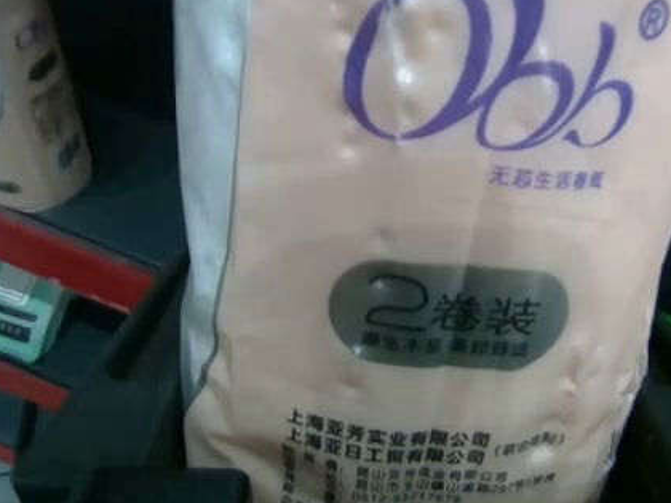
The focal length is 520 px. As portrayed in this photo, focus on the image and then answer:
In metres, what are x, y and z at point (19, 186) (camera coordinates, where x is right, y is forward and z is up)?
(-0.208, 0.352, 0.043)

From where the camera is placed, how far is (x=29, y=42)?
0.283 meters

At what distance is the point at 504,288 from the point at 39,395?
79.2 centimetres

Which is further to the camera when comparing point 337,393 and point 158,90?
point 158,90

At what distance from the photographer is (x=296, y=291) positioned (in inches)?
2.78

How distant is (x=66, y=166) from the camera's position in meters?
0.369

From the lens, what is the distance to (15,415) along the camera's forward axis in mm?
981

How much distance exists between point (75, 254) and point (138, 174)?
0.081 m

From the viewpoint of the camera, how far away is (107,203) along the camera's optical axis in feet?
1.331

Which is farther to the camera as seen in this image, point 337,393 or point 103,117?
point 103,117

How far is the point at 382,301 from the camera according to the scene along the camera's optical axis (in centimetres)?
7.0

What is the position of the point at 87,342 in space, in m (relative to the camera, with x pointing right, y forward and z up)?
(-0.345, 0.745, -0.127)

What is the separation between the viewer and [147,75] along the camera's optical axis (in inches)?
17.17

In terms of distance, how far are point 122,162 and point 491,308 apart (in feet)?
1.360

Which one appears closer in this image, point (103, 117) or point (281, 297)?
point (281, 297)

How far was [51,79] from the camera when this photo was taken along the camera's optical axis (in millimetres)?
313

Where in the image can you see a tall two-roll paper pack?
(454, 229)

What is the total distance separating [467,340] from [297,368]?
0.023 meters
